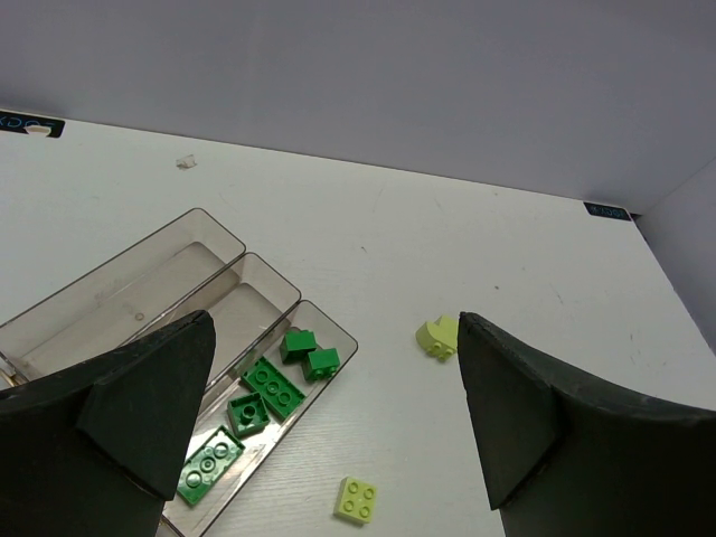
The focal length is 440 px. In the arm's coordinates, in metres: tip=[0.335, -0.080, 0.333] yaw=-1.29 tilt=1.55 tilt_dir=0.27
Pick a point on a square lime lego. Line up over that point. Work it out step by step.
Square lime lego: at (356, 497)
Spot straight below the gripper: (229, 499)
Offset right in the image: about 0.114 m
Offset up in the image: about 0.006 m
Image right, in the arm's axes = (cos(yaw), sin(yaw)) = (cos(-1.29), sin(-1.29)) = (0.277, -0.961)
Image up, in the arm's axes = (-sin(yaw), cos(yaw)) = (0.961, 0.277)
Move = offset right * image right + offset up * image up = 0.114 * (0.277, -0.961) + 0.006 * (0.961, 0.277) = (0.037, -0.108) m
Target = tip + move = (0.335, -0.080) + (0.037, -0.108) = (0.372, -0.188) m
Distance to move = sqrt(0.037^2 + (-0.108)^2) = 0.114 m
Lined up before moving (within 0.02 m)? 0.114 >= 0.02, so no
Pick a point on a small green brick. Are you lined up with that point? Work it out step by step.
Small green brick: at (321, 364)
Spot straight below the gripper: (229, 499)
Offset right in the image: about 0.068 m
Offset up in the image: about 0.125 m
Image right, in the arm's axes = (cos(yaw), sin(yaw)) = (cos(-1.29), sin(-1.29)) = (0.277, -0.961)
Image up, in the arm's axes = (-sin(yaw), cos(yaw)) = (0.961, 0.277)
Move = offset right * image right + offset up * image up = 0.068 * (0.277, -0.961) + 0.125 * (0.961, 0.277) = (0.139, -0.031) m
Target = tip + move = (0.335, -0.080) + (0.139, -0.031) = (0.474, -0.111) m
Distance to move = sqrt(0.139^2 + (-0.031)^2) = 0.142 m
Lined up (within 0.02 m)? 0.142 >= 0.02, so no
